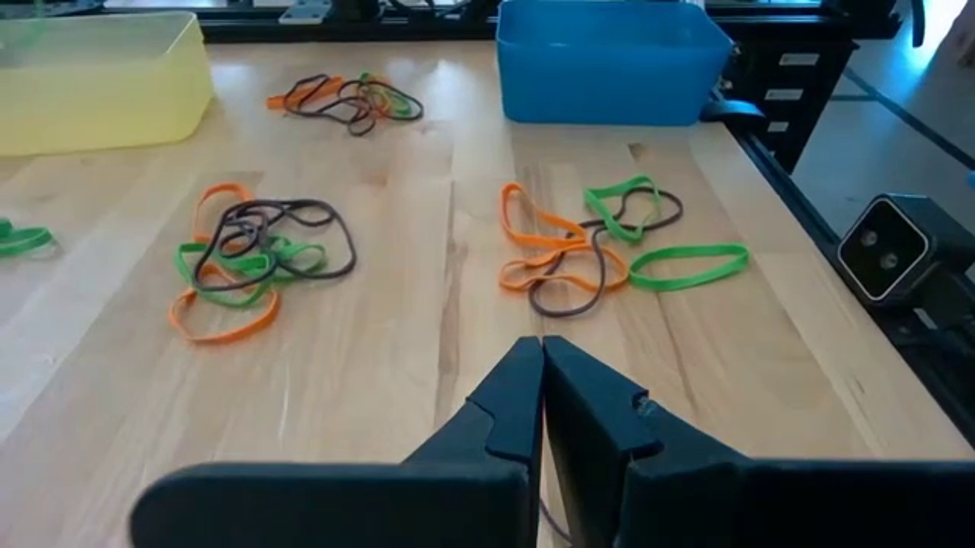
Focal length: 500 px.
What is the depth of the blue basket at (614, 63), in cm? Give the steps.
Real size ~ 17.5 cm
Edge pixels: (498, 60), (723, 65)
Apparent size = sqrt((723 - 498)**2 + (65 - 60)**2) = 225 px
Distance = focal length * real size / apparent size = 500 * 17.5 / 225 = 38.9 cm
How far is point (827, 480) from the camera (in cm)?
3.4
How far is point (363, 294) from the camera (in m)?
0.28
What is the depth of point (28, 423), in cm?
21.9
